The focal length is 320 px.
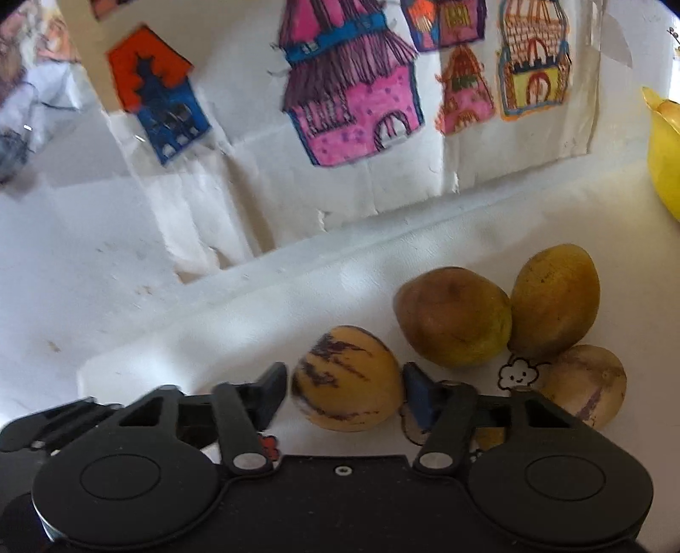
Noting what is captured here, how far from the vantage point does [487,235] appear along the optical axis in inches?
8.76

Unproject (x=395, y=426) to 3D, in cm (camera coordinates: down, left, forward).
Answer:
(7.2, -2.8, 16.1)

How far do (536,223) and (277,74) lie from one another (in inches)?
8.55

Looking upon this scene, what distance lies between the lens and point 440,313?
0.139m

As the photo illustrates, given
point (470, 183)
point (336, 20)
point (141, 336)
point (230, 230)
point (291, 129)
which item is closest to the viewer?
point (336, 20)

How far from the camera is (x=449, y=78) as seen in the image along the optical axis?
0.491ft

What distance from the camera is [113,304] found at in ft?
0.696

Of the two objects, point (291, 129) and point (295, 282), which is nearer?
point (291, 129)

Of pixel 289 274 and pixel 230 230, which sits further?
pixel 289 274

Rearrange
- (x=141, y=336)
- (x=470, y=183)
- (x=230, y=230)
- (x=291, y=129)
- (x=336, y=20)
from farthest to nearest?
1. (x=141, y=336)
2. (x=470, y=183)
3. (x=230, y=230)
4. (x=291, y=129)
5. (x=336, y=20)

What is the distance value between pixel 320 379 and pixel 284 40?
0.164m

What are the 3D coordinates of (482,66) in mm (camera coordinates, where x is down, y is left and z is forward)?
(-142, -87, 147)

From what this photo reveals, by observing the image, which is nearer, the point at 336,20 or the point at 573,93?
the point at 336,20

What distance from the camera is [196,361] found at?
0.208 meters

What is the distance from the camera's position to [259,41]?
11.6cm

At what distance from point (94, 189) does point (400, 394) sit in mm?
212

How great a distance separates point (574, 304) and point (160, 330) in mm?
287

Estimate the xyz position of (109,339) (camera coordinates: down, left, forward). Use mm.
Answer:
(43, 216, 234)

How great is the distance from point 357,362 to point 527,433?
0.084 metres

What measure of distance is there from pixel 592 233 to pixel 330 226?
217 mm

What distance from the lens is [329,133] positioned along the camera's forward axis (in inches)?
6.50

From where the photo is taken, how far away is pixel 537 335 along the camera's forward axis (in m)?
0.141

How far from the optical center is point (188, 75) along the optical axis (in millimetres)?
118
